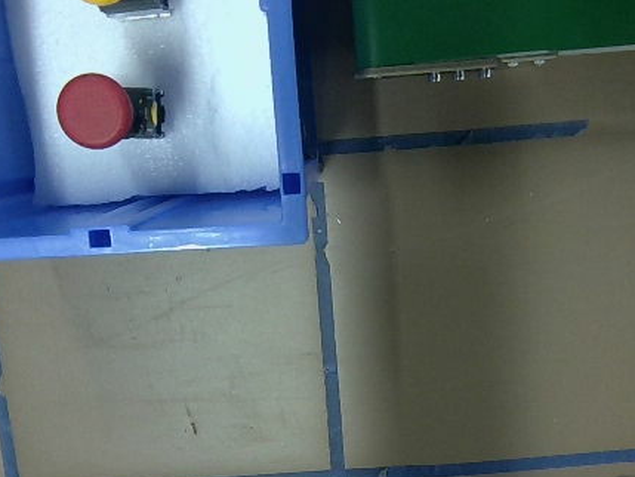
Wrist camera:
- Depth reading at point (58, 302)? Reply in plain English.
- I'd say 49.2 cm.
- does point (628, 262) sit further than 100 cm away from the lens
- No
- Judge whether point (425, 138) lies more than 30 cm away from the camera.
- Yes
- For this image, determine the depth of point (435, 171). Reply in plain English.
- 46.5 cm.
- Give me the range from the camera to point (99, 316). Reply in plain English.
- Roughly 49.2 cm from the viewpoint.
